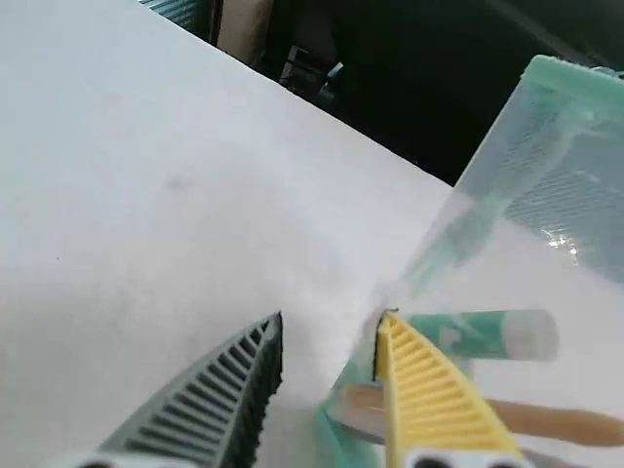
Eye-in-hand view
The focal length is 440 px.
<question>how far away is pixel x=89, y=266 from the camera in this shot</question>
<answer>Around 26.4 centimeters.</answer>
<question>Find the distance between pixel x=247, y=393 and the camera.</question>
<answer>Around 9.5 centimeters.</answer>
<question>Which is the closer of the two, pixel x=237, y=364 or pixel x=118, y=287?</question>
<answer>Pixel x=237, y=364.</answer>
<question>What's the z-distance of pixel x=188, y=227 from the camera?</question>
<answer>Around 31.3 centimeters.</answer>
